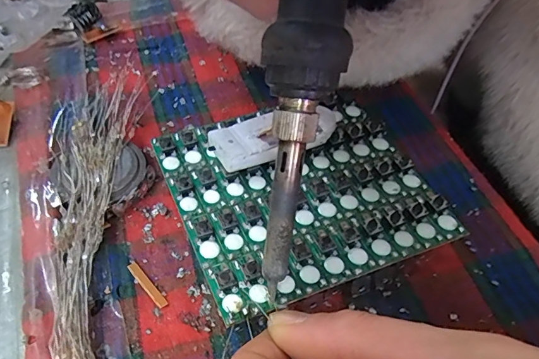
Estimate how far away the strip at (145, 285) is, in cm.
15.9
